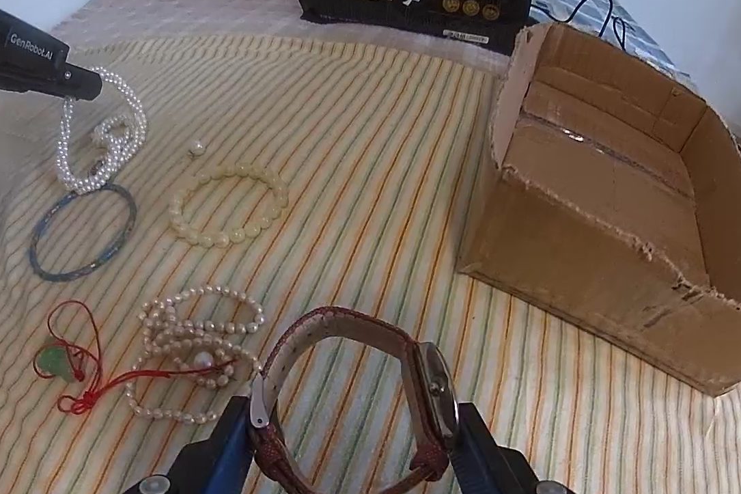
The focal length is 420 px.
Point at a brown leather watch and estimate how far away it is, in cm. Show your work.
Location: (429, 387)
Edges: (285, 490), (418, 342)
Size in pixels = √((418 − 285)² + (490 − 342)²) = 199 px
Real size ≈ 5.4 cm
Distance = focal length × real size / size in pixels = 420 × 5.4 / 199 = 11.4 cm
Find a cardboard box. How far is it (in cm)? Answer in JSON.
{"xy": [618, 211], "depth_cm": 21.3}
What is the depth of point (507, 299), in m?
0.178
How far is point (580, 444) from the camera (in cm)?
14.3
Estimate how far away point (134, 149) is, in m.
0.231
